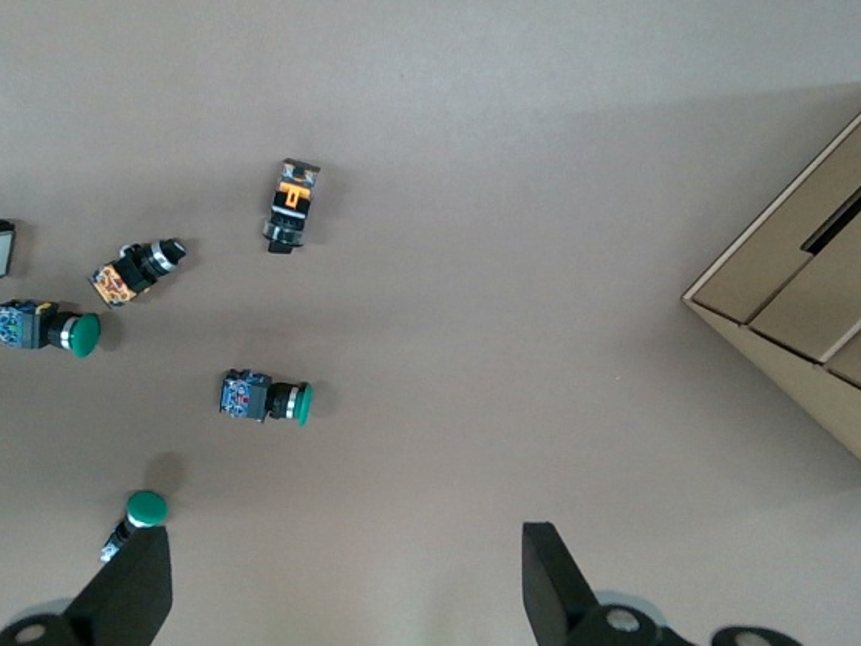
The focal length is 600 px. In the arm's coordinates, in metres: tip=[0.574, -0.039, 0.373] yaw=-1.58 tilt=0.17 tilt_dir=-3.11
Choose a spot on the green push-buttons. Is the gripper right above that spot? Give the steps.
Green push-buttons: at (262, 397)
Spot straight below the gripper: (365, 261)
Offset right in the picture ~ -0.094 m
Offset up in the picture ~ -0.114 m
Picture right, in the arm's axes = (cos(yaw), sin(yaw)) = (cos(-1.58), sin(-1.58)) = (-0.009, -1.000)
Picture up, in the arm's axes = (-sin(yaw), cos(yaw)) = (1.000, -0.009)
Move = offset right * picture right + offset up * picture up = -0.094 * (-0.009, -1.000) + (-0.114) * (1.000, -0.009) = (-0.113, 0.095) m
Target = tip + move = (0.574, -0.039) + (-0.113, 0.095) = (0.461, 0.056) m
Length of the move = sqrt((-0.113)**2 + 0.095**2) = 0.148 m
Lined up (within 0.02 m)? 0.148 >= 0.02, so no
